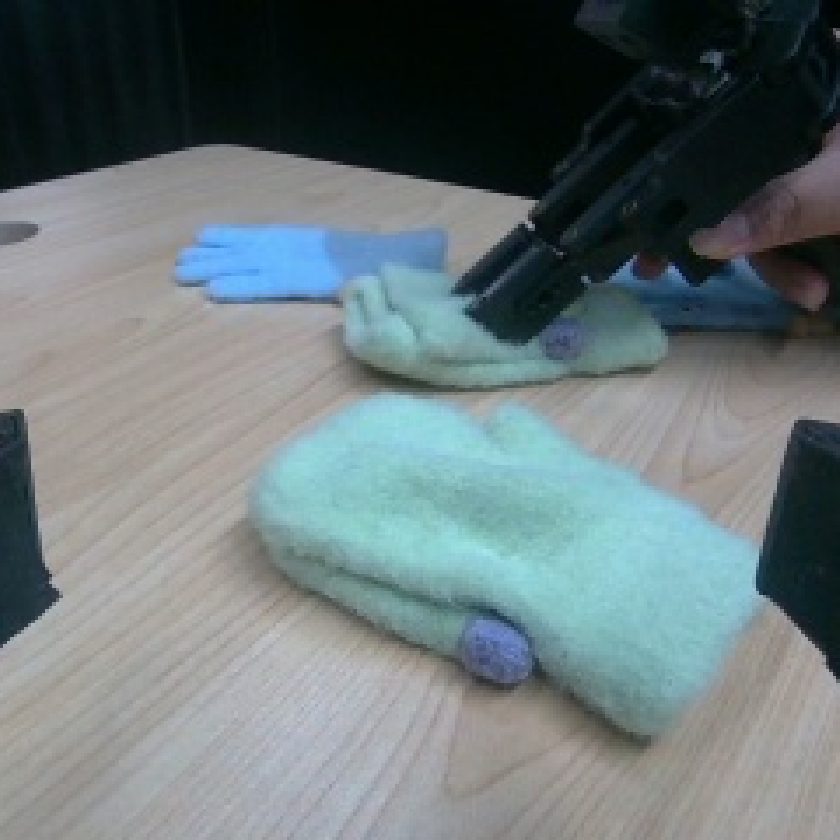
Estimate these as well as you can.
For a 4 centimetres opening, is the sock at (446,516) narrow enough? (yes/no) no
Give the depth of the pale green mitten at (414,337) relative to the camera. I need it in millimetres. That's 263 millimetres.
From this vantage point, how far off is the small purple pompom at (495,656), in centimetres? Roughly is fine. The camera is 16 centimetres from the small purple pompom at (495,656).
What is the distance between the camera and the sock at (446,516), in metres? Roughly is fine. The camera is 0.18 metres from the sock at (446,516).
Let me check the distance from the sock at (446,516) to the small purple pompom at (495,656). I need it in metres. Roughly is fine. They're about 0.03 metres apart.
